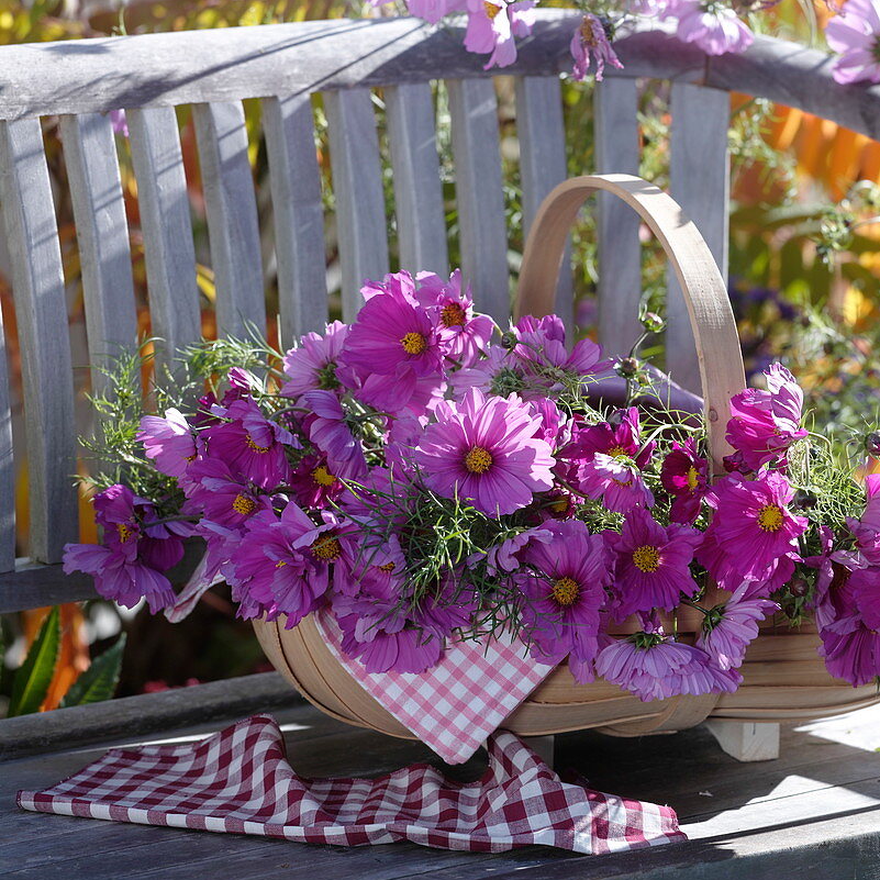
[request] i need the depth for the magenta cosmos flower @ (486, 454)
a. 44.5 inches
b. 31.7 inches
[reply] a. 44.5 inches
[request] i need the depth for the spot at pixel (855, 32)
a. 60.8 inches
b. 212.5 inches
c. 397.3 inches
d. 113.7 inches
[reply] a. 60.8 inches
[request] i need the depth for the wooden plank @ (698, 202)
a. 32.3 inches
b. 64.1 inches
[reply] b. 64.1 inches
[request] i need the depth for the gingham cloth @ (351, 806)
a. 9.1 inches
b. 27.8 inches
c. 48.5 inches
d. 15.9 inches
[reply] c. 48.5 inches
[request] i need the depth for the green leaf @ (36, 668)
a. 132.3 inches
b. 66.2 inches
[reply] b. 66.2 inches
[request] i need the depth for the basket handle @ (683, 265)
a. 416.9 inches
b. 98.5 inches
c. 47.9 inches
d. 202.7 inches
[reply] c. 47.9 inches
